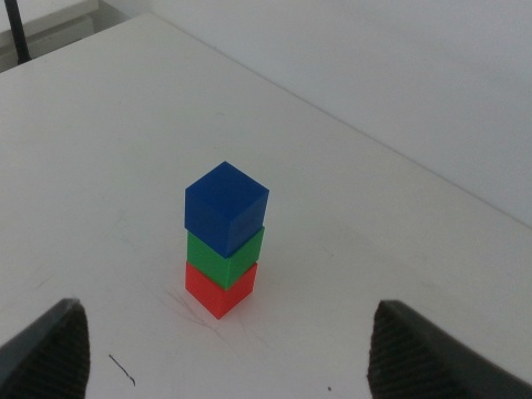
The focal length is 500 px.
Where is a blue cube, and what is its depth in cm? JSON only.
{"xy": [226, 197], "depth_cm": 40.5}
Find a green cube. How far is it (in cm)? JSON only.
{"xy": [224, 269], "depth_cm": 44.2}
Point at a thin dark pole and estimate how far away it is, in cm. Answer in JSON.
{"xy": [20, 37], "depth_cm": 80.1}
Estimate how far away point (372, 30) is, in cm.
61.8
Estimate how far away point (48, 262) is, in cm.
53.8
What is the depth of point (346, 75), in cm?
67.8
